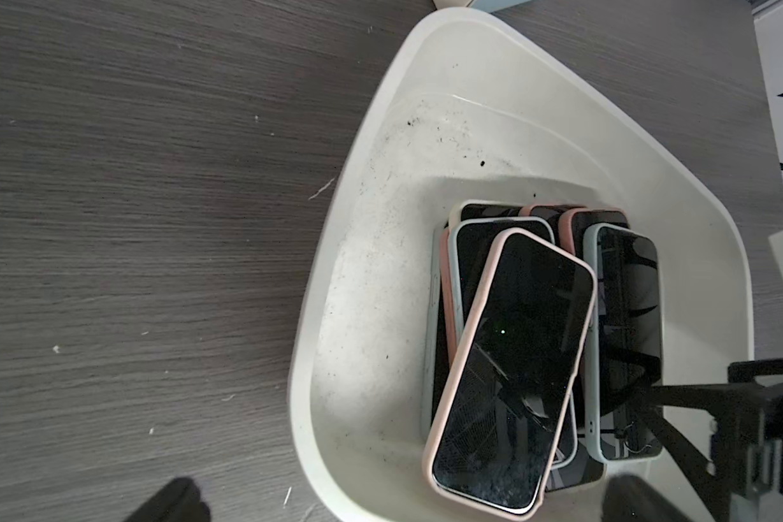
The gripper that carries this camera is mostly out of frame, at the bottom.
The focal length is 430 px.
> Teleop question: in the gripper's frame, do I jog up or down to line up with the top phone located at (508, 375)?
Down
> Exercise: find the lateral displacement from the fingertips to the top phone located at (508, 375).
Right by 2.6 in
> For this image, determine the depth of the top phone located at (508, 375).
About 9.6 in
